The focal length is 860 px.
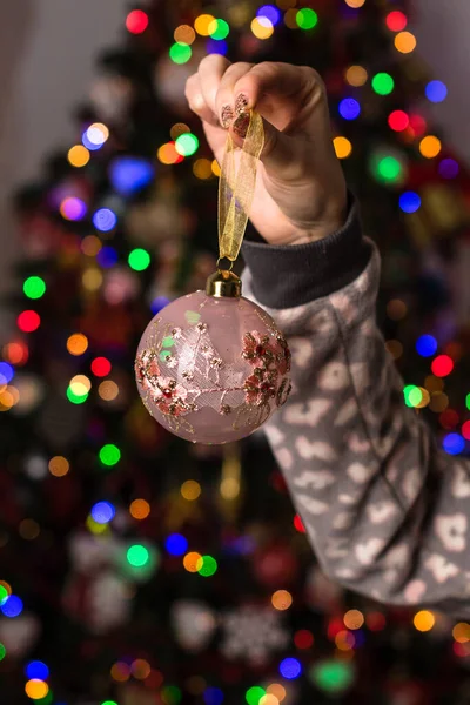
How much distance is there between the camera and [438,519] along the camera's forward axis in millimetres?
854

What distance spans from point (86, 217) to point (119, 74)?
14.5 inches

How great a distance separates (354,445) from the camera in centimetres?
80

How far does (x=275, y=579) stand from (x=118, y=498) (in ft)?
1.48

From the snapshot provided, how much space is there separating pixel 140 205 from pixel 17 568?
0.99m

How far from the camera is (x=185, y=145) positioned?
206 centimetres

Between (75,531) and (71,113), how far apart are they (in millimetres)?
1357

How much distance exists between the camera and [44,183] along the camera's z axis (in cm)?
230

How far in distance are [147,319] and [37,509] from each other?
0.58m

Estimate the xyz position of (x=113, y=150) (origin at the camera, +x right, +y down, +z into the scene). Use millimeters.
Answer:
(-303, -502, 2137)

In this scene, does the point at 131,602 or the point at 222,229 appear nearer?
the point at 222,229

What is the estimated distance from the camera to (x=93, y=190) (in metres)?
2.15

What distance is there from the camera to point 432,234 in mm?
2174

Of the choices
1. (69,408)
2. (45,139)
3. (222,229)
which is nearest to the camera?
(222,229)

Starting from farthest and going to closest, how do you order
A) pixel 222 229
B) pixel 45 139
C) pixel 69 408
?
1. pixel 45 139
2. pixel 69 408
3. pixel 222 229

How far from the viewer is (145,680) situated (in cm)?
222

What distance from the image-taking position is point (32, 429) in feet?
7.07

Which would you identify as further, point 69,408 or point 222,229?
point 69,408

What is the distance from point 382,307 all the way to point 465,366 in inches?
11.6

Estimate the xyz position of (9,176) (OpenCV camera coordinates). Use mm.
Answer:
(-743, -580, 2832)

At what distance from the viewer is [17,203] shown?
2320 mm

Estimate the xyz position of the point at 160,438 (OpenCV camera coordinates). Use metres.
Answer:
(-0.19, 0.21, 2.13)

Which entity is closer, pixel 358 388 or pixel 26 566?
pixel 358 388
